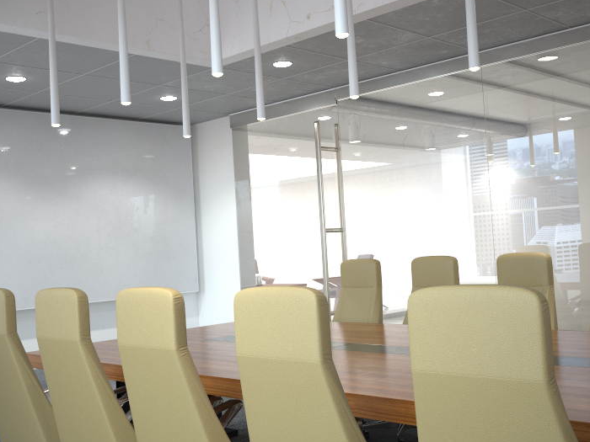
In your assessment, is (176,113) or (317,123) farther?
(176,113)

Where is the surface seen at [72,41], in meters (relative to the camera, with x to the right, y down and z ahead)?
(-1.99, -1.60, 6.62)

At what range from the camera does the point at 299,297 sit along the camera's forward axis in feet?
8.58

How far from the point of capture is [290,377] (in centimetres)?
267

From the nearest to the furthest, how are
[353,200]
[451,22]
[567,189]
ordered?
[451,22], [567,189], [353,200]

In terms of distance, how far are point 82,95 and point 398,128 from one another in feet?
12.4

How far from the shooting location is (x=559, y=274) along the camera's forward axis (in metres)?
7.40

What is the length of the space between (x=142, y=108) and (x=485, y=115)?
447 centimetres

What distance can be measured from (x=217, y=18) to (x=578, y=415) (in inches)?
122

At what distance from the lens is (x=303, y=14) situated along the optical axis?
22.2ft

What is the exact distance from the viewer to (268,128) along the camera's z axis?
1018 cm

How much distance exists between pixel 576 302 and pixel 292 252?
12.6 ft

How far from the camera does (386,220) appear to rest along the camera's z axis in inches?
348

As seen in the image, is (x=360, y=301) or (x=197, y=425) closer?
(x=197, y=425)

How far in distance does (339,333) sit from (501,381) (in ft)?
11.2

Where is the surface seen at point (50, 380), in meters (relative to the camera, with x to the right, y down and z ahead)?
(-1.30, 0.85, 3.96)

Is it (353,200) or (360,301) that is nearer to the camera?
(360,301)

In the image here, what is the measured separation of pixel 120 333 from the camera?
338 centimetres

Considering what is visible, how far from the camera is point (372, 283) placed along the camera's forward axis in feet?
22.2

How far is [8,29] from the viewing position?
6.17 metres

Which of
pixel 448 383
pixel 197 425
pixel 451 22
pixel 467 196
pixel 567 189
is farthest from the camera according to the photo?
pixel 467 196

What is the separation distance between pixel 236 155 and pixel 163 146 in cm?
110

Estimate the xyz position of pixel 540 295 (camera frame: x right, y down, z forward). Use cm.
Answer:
(67, 20, 204)
